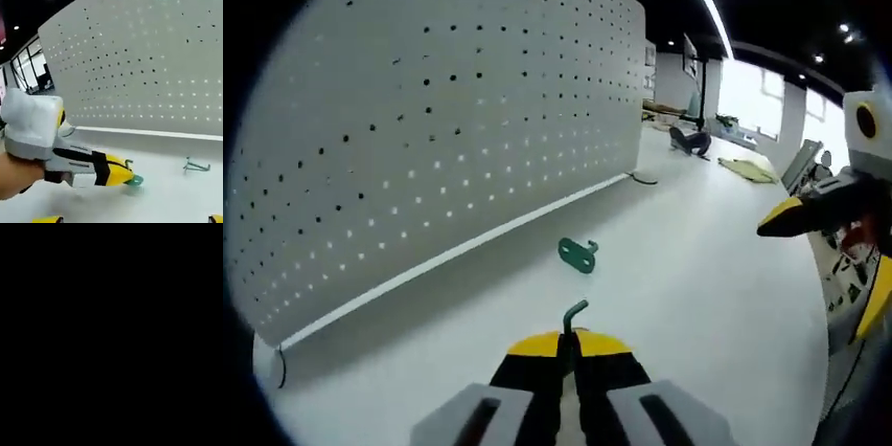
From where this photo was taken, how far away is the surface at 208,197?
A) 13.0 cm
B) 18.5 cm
B
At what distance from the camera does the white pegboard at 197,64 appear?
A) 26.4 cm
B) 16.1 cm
A
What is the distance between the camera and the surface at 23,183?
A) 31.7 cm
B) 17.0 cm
B
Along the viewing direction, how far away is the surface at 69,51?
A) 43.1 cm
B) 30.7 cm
A
